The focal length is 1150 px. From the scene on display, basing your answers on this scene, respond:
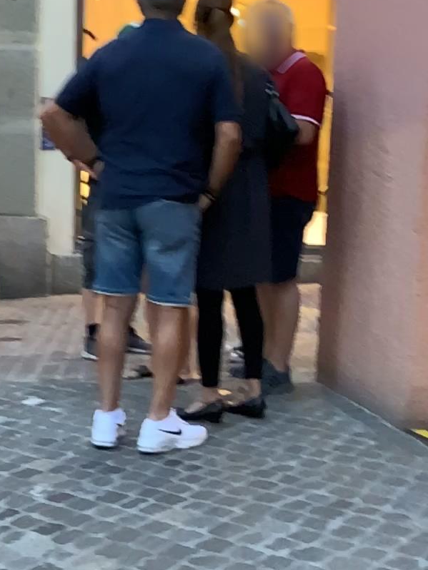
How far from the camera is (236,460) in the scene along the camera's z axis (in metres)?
3.93

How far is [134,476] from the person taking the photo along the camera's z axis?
3.80m

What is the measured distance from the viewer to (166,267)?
14.5 ft

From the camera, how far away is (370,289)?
186 inches

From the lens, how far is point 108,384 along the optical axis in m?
4.28

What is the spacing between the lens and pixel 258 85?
467cm

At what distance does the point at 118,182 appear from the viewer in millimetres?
4118

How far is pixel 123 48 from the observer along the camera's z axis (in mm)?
4117

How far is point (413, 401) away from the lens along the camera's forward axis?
4.42 m

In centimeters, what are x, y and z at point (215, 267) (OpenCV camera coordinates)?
(0, -7, 455)

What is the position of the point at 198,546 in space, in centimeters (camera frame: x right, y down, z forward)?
(-4, 74, 318)
